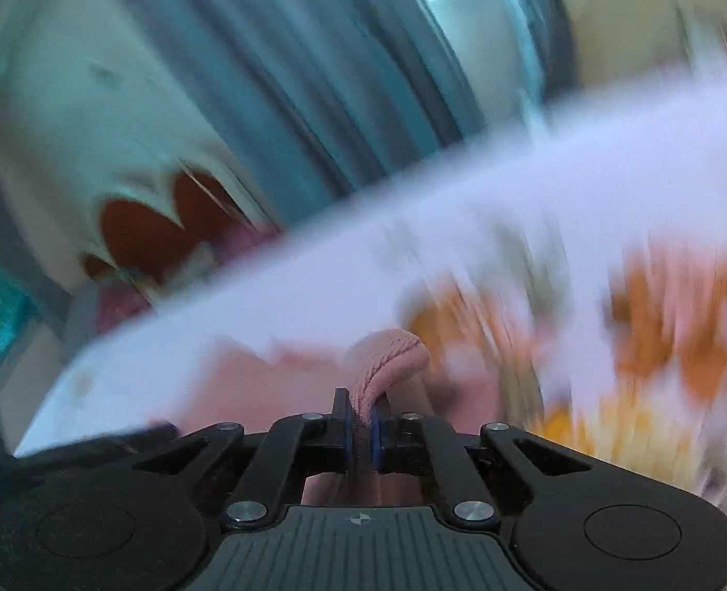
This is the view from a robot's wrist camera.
> How much deeper does pixel (134, 260) sit in the image than pixel (447, 509)? In centimeters, please.
170.3
> How much deeper does pixel (182, 286) sit in the image than pixel (220, 120)? In centimeters, please.
29.7
> How much deeper does pixel (143, 255) sit in the image than pixel (621, 410)? In centimeters, please.
156.4
> Estimate the camera's range to pixel (130, 15). In centimeters, please.
98.3
> For the log: distance between pixel (220, 120) and pixel (447, 509)? In centimeters, please.
140.1
> Please compute the straight-line distance between pixel (182, 286) and pixel (134, 260). In centimeters, please.
54.1
